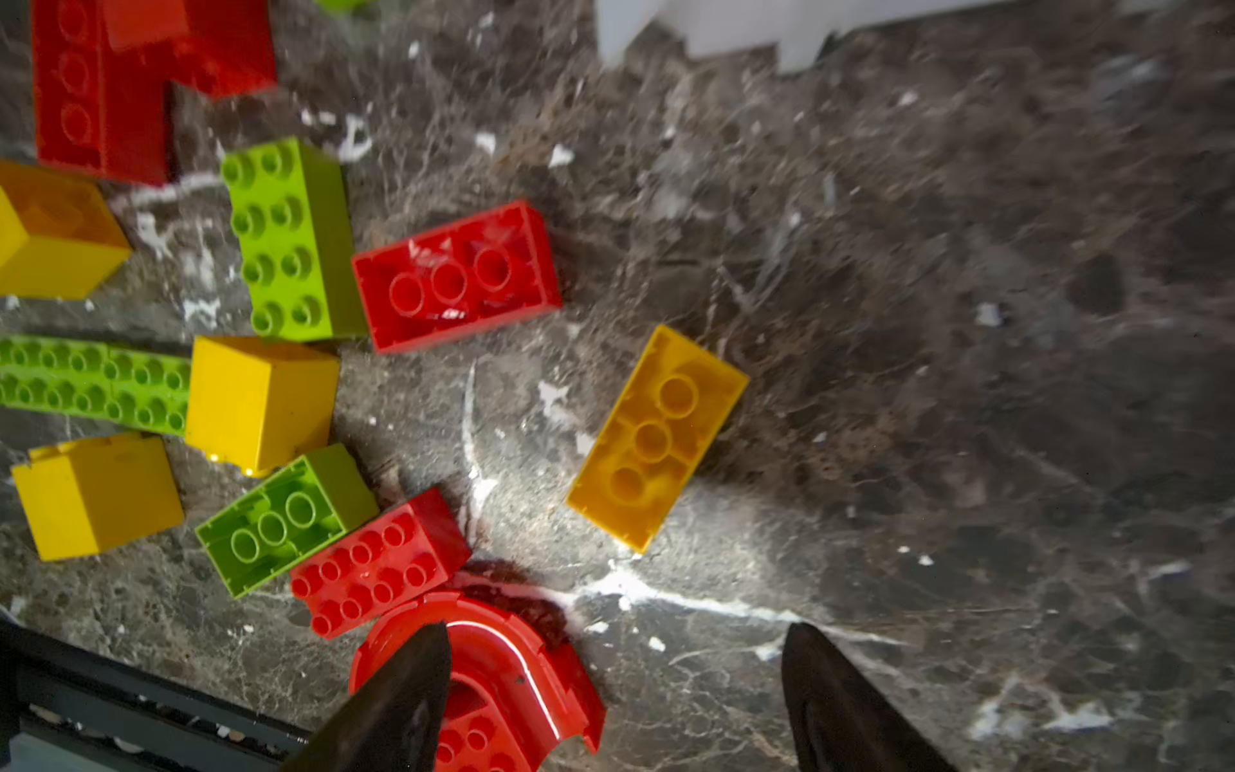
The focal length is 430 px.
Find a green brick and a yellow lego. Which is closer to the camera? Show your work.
Green brick: at (314, 502), depth ≈ 16.7 cm
Yellow lego: at (684, 390), depth ≈ 13.5 cm
Comparison: 13.5 < 16.7
Closer to the camera: yellow lego
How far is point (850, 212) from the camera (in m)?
0.139
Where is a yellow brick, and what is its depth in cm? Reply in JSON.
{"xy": [264, 387], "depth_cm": 15.2}
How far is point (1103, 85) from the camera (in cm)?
12.4
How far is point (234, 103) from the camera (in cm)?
17.0
